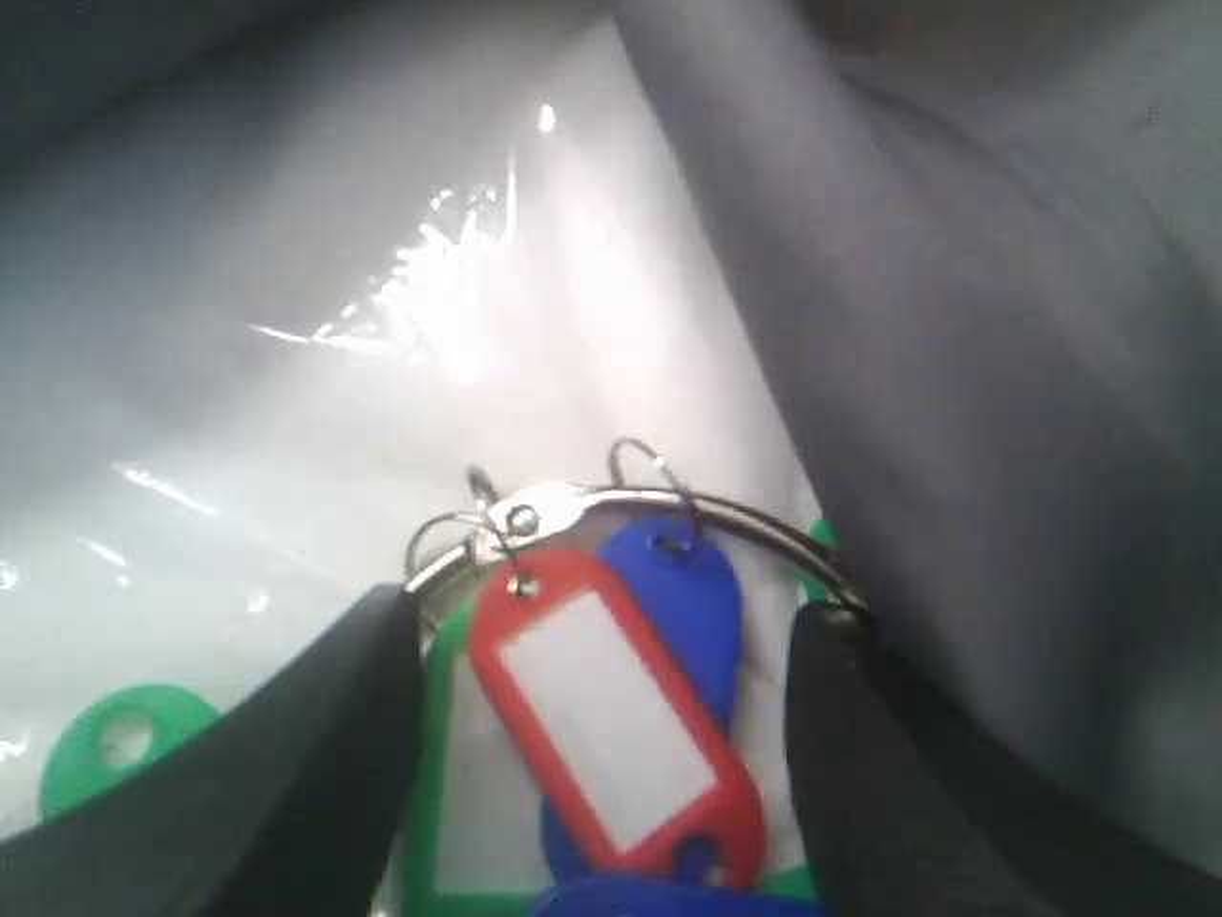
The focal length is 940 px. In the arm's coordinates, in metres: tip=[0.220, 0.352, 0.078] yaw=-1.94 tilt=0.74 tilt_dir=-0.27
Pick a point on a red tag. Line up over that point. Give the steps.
Red tag: at (602, 717)
Where the gripper would land: (604, 668)
Error right in the image: about 0.000 m
Error up in the image: about -0.005 m
Image right, in the arm's axes = (cos(yaw), sin(yaw)) = (cos(-1.94), sin(-1.94)) = (-0.361, -0.933)
Image up, in the arm's axes = (-sin(yaw), cos(yaw)) = (0.933, -0.361)
Move = error right * image right + error up * image up = 0.000 * (-0.361, -0.933) + (-0.005) * (0.933, -0.361) = (-0.005, 0.002) m
Target = tip + move = (0.220, 0.352) + (-0.005, 0.002) = (0.215, 0.354) m
Distance to move = sqrt((-0.005)^2 + 0.002^2) = 0.005 m
Lined up before the move (within 0.02 m)? 0.005 < 0.02, so yes
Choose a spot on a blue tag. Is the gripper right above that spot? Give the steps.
Blue tag: at (688, 602)
Where the gripper would land: (604, 668)
Error right in the image: about 0.012 m
Error up in the image: about 0.009 m
Image right, in the arm's axes = (cos(yaw), sin(yaw)) = (cos(-1.94), sin(-1.94)) = (-0.361, -0.933)
Image up, in the arm's axes = (-sin(yaw), cos(yaw)) = (0.933, -0.361)
Move = error right * image right + error up * image up = 0.012 * (-0.361, -0.933) + 0.009 * (0.933, -0.361) = (0.004, -0.014) m
Target = tip + move = (0.220, 0.352) + (0.004, -0.014) = (0.224, 0.338) m
Distance to move = sqrt(0.004^2 + (-0.014)^2) = 0.015 m
Lined up (within 0.02 m)? 0.015 < 0.02, so yes
